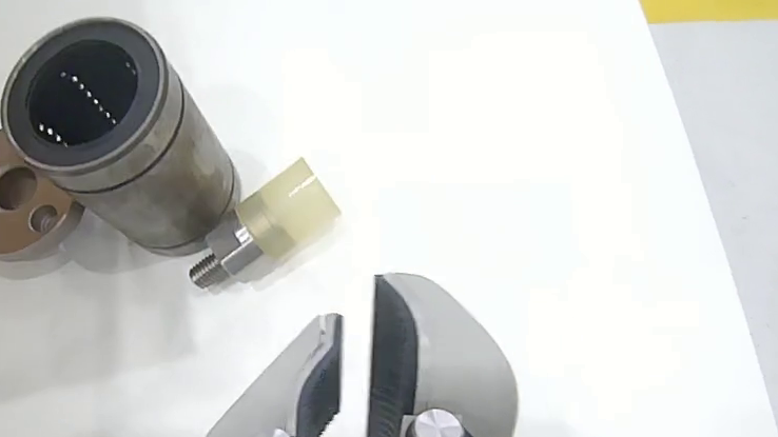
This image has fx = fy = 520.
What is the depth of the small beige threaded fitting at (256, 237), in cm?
19.9
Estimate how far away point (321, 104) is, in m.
0.22
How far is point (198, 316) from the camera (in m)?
0.21
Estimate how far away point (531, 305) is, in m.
0.19
